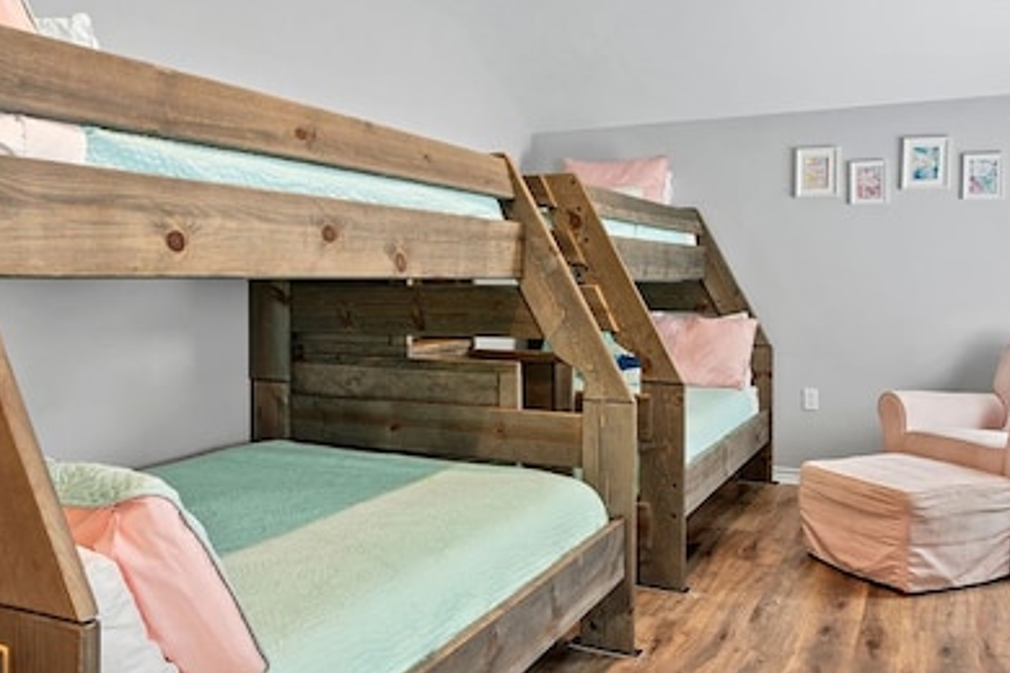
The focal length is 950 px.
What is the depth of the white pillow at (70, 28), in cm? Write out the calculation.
Edge pixels: (34, 22), (96, 34)
True size ≈ 10.9 cm
Size in the image = sqrt((96 - 34)^2 + (34 - 22)^2) = 63 px
Depth = focal length * true size / size in the image = 950 * 10.9 / 63 = 164.4 cm
